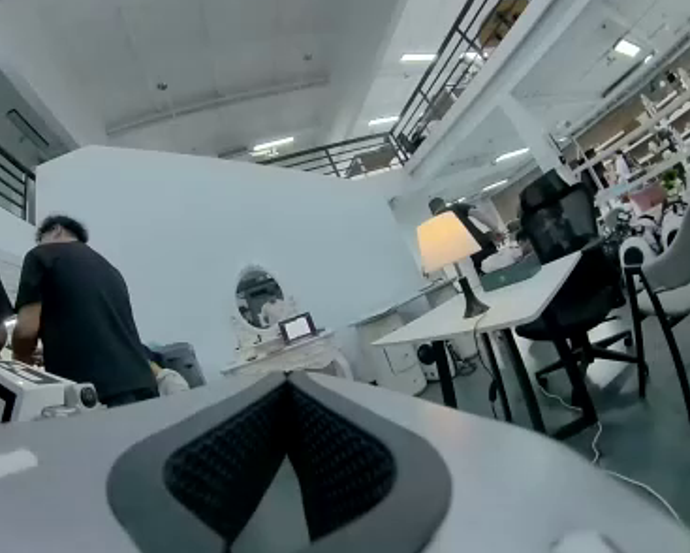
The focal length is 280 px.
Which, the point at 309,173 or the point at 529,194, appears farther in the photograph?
the point at 309,173

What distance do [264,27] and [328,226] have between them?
3.812m

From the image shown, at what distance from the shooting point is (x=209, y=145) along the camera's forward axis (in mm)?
5751

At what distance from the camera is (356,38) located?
4286mm

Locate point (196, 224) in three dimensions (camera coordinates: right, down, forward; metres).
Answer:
(-1.483, -0.498, 2.565)

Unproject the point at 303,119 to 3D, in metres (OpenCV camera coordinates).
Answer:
(-0.889, -3.668, 5.976)

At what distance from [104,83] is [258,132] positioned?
11.610ft

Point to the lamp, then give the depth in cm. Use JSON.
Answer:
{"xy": [452, 247], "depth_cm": 93.3}

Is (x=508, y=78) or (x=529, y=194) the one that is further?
(x=508, y=78)

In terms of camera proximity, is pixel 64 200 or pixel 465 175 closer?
pixel 64 200

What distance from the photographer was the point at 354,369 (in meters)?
2.541

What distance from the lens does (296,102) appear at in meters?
5.411

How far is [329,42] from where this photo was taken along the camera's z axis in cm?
427.4

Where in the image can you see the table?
[527, 294]

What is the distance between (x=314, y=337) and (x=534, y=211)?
6.167 ft

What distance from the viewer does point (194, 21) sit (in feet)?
9.636

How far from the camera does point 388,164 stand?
5346mm

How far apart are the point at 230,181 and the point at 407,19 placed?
4.421 metres

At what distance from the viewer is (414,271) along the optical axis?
3.162 metres
